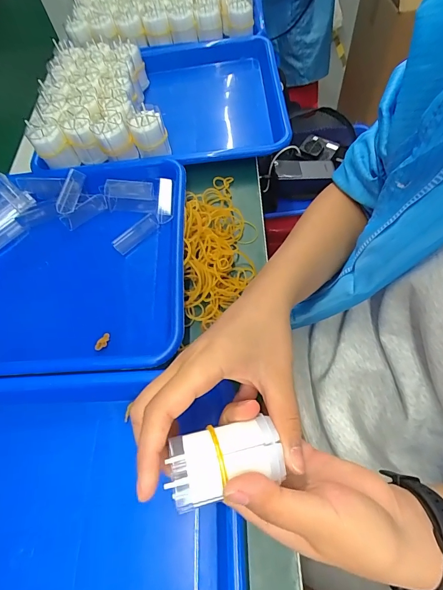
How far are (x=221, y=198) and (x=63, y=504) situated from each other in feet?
1.099

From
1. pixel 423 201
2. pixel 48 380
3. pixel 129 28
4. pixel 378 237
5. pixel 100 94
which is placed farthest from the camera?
pixel 129 28

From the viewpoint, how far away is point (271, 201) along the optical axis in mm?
725

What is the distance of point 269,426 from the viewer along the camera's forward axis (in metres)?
0.210

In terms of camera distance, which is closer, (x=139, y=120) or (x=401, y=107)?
(x=401, y=107)

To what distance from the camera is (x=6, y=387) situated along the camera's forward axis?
30.6 cm

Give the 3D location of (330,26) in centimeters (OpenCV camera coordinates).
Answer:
(39.4, -97.6, 119.1)

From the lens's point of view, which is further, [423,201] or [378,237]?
[378,237]

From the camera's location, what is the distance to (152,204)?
39.5cm

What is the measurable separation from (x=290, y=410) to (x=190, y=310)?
15.7 cm

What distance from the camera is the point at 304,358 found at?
44.7cm

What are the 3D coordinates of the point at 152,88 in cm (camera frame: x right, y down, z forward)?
(-11.0, -32.9, 53.3)

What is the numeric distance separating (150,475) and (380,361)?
0.247 meters

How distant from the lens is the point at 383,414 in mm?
336

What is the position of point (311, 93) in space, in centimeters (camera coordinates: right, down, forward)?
(40.0, -89.6, 147.2)

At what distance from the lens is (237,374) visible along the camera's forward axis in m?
0.221

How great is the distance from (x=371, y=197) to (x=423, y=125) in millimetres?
117

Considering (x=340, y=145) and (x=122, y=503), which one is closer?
(x=122, y=503)

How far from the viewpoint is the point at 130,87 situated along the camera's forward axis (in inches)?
17.01

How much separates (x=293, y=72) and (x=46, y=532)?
58.16 inches

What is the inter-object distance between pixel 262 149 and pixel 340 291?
0.204 metres

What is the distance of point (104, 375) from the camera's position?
30.1 cm

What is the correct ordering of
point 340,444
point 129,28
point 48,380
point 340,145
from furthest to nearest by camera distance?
point 340,145, point 129,28, point 340,444, point 48,380
